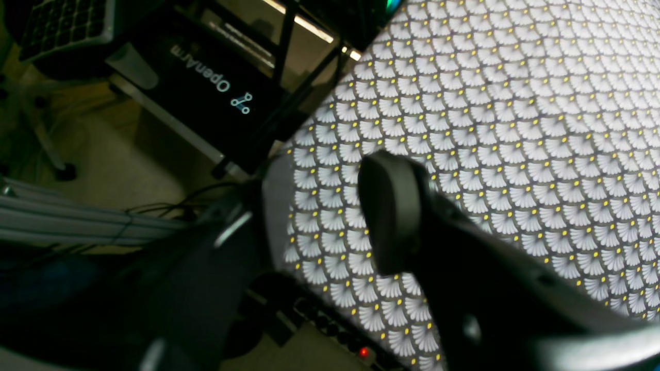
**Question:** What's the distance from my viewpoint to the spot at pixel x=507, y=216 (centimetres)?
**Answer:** 32.6

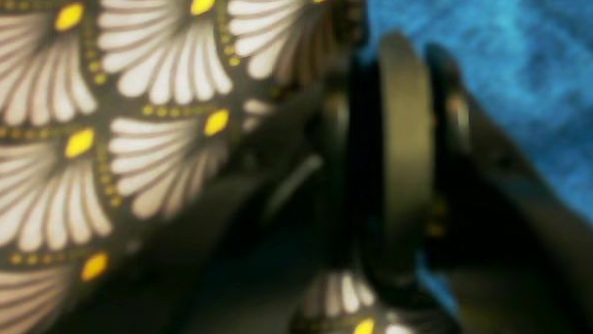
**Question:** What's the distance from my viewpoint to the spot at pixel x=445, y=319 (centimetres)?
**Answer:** 13.6

